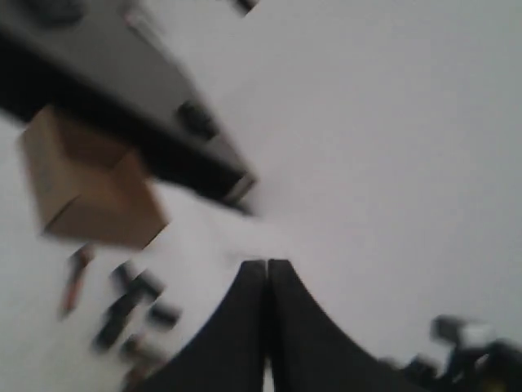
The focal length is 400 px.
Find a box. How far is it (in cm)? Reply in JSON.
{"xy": [87, 177], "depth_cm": 57.5}
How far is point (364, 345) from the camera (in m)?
0.782
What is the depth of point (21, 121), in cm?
56.5
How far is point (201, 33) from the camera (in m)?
1.357
